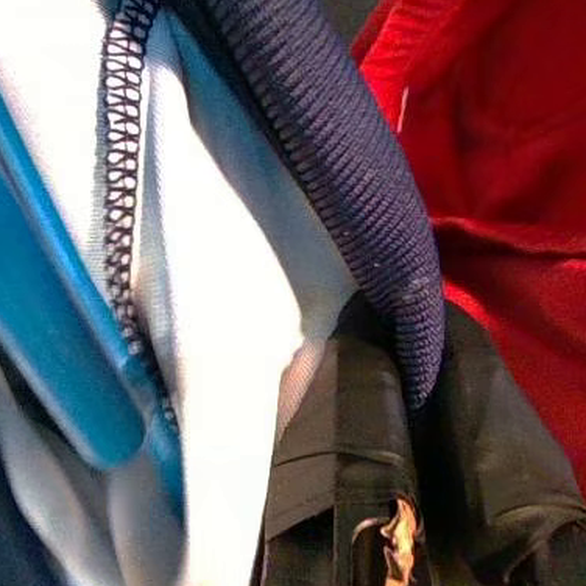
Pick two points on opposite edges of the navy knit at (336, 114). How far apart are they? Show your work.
Actual span ≈ 1.2 cm
Opposite edges: (280, 145), (371, 96)
Apparent span = √((371 − 280)² + (145 − 96)²) = 103 px
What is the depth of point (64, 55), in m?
0.08
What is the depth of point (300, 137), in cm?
7.2
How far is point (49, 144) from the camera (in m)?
0.08
